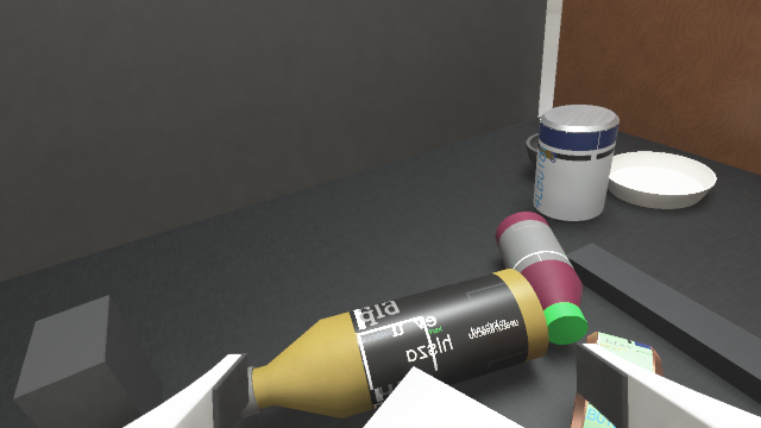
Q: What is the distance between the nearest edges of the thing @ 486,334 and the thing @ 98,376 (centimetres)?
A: 6
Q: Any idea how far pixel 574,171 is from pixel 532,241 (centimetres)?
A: 12
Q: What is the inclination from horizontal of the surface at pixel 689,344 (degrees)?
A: 89
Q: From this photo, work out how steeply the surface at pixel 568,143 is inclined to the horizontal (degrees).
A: 90
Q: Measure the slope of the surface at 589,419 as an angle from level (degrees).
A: 41
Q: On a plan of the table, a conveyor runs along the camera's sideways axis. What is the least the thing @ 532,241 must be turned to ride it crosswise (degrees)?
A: 6
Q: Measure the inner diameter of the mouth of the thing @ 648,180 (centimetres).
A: 11
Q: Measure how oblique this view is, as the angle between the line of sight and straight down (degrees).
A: 59
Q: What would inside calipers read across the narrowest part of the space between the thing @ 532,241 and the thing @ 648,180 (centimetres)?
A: 13
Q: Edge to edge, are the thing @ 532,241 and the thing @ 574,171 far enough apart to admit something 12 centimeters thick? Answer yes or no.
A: No.
